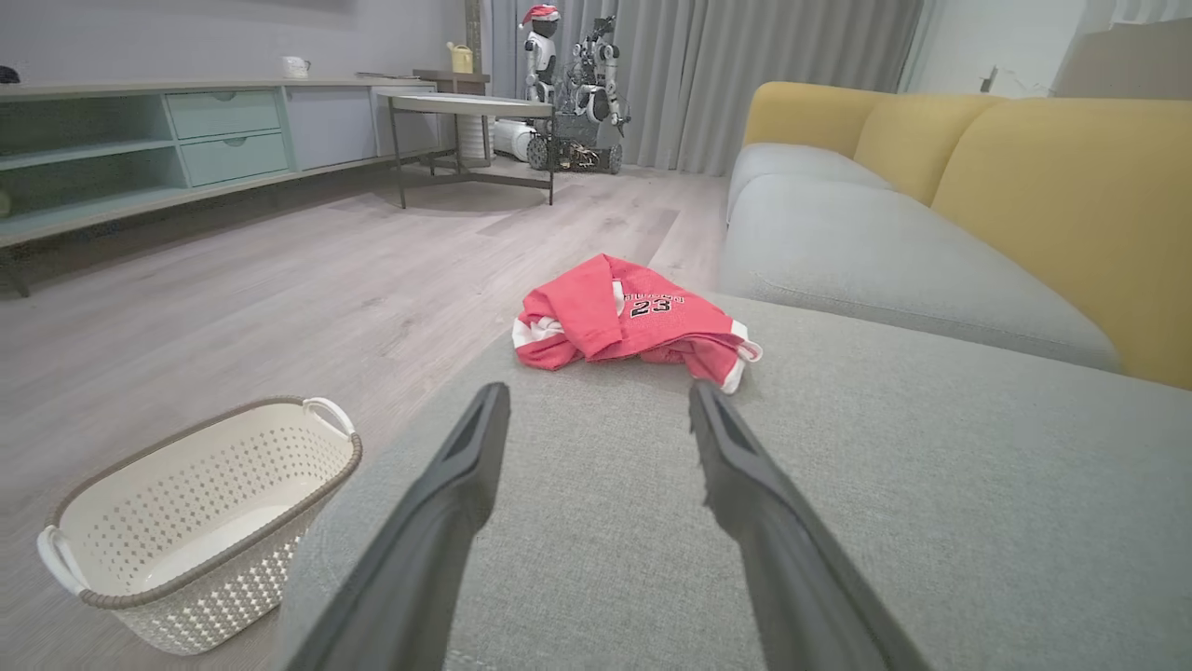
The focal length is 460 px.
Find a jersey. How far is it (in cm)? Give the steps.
Position in the image: (634, 322)
Edges: (523, 305), (747, 334)
Size in the image = √((747 - 523)² + (334 - 305)²) = 226 px
True size ≈ 19.8 cm
Distance from the camera = focal length × true size / size in the image = 460 × 19.8 / 226 = 40.3 cm
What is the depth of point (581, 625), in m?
0.221
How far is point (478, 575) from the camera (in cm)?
23.7
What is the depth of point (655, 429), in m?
0.323
